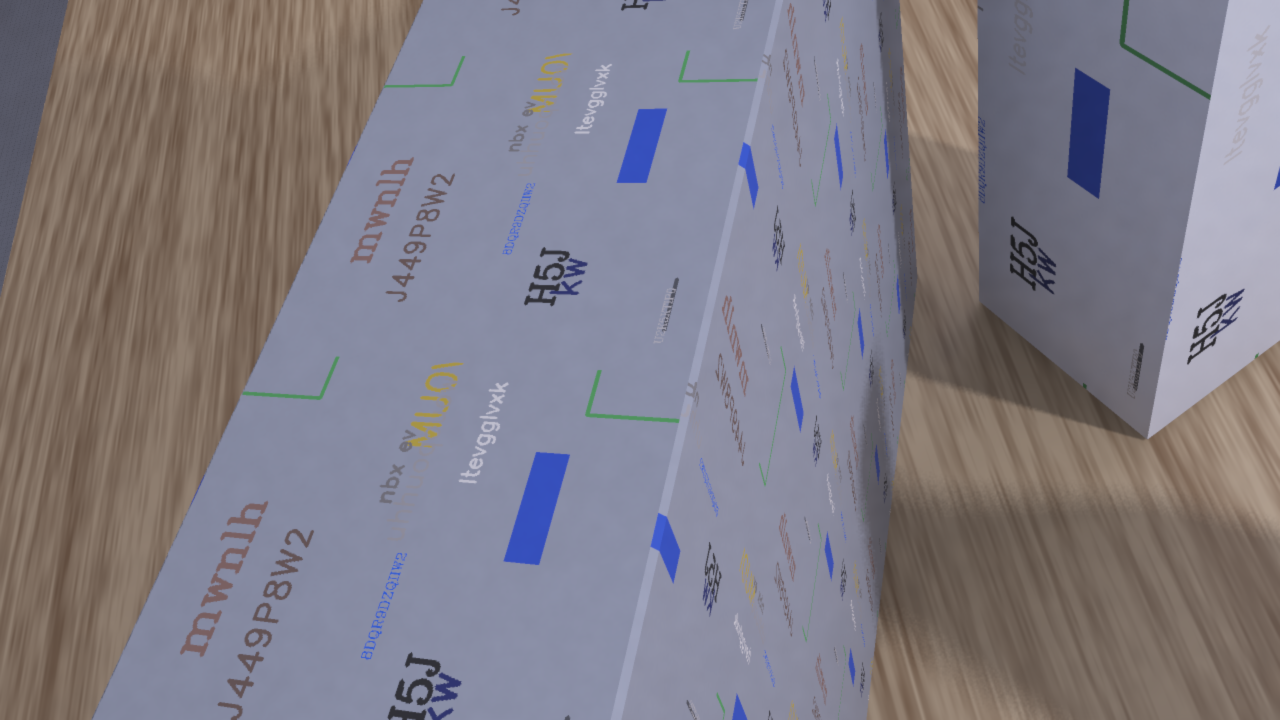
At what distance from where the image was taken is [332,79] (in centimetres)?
54.3

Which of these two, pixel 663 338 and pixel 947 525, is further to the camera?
pixel 947 525

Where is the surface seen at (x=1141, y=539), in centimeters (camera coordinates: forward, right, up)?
(34.5, 13.6, -4.9)

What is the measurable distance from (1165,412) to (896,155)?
10.7 centimetres

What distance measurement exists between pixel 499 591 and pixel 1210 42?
0.633ft

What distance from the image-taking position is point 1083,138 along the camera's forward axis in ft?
1.002

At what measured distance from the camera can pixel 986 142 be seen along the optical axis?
1.129 feet

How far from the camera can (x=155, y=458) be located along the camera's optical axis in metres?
0.438

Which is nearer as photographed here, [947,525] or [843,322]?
[843,322]

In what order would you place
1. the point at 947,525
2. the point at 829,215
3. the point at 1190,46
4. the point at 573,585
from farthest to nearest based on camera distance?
1. the point at 947,525
2. the point at 1190,46
3. the point at 829,215
4. the point at 573,585

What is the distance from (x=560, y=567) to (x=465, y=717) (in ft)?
0.060

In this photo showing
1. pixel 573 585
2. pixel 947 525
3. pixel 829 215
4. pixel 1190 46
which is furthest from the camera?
pixel 947 525

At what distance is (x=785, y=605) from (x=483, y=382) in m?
0.080

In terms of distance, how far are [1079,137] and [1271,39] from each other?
5.4cm

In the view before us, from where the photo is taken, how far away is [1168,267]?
306 millimetres

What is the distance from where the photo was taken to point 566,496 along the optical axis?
0.460ft

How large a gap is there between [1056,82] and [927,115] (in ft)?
0.510

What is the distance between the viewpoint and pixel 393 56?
0.543 m

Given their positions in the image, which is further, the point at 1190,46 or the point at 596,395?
the point at 1190,46

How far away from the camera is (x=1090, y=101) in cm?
29.5

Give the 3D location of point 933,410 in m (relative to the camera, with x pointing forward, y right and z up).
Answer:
(0.383, 0.088, -0.015)

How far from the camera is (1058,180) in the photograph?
1.066 feet

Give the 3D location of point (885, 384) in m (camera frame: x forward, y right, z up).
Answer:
(0.337, 0.065, -0.006)
